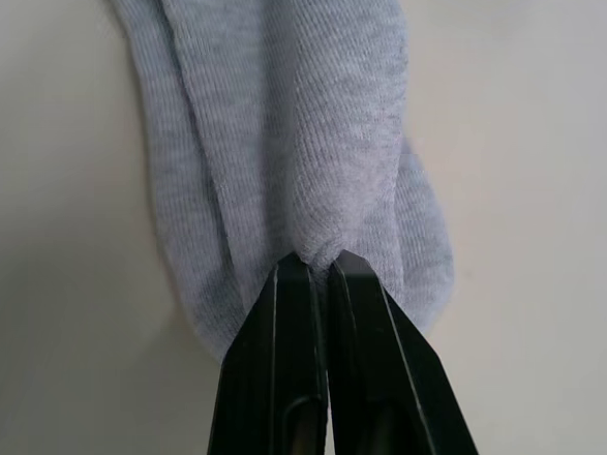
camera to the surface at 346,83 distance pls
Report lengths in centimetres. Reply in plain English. The camera sees the surface at 346,83 at a depth of 9.2 cm.
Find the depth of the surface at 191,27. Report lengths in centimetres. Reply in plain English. The estimated depth of the surface at 191,27 from the camera is 10.2 cm.
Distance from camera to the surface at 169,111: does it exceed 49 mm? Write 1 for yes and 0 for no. 1
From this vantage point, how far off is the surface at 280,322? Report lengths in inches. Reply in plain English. The surface at 280,322 appears at a camera distance of 2.6 in.
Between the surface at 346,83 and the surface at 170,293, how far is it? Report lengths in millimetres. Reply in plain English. The 3D distance between the surface at 170,293 and the surface at 346,83 comes to 69 mm.
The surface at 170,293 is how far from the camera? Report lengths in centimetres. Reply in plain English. Along the camera's viewing axis, the surface at 170,293 is 10.6 cm out.
